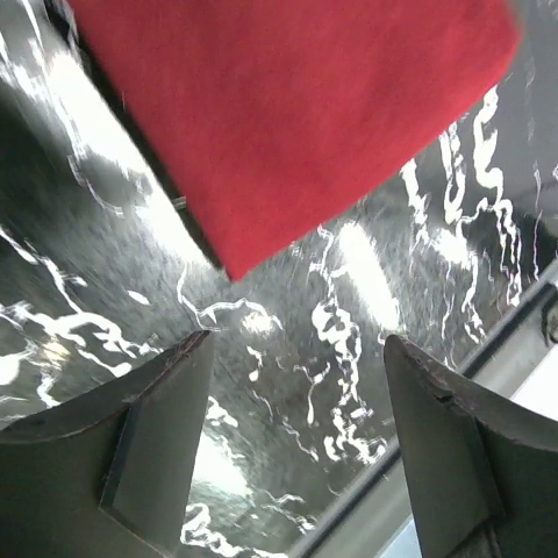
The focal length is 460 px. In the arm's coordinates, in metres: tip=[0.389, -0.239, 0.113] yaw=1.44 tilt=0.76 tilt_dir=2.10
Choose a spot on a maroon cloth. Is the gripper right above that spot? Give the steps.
Maroon cloth: at (277, 107)
Where the gripper would land: (181, 256)
Error right in the picture ≈ 0.035 m
Error up in the picture ≈ 0.068 m
Picture right, in the arm's axes = (cos(yaw), sin(yaw)) = (cos(1.44), sin(1.44)) = (0.130, 0.991)
Picture up, in the arm's axes = (-sin(yaw), cos(yaw)) = (-0.991, 0.130)
Move = error right * picture right + error up * picture up = 0.035 * (0.130, 0.991) + 0.068 * (-0.991, 0.130) = (-0.063, 0.044) m
New position = tip + move = (0.389, -0.239) + (-0.063, 0.044) = (0.326, -0.195) m
Distance to move = sqrt((-0.063)^2 + 0.044^2) = 0.077 m
Lined up (within 0.02 m)? 0.077 >= 0.02, so no
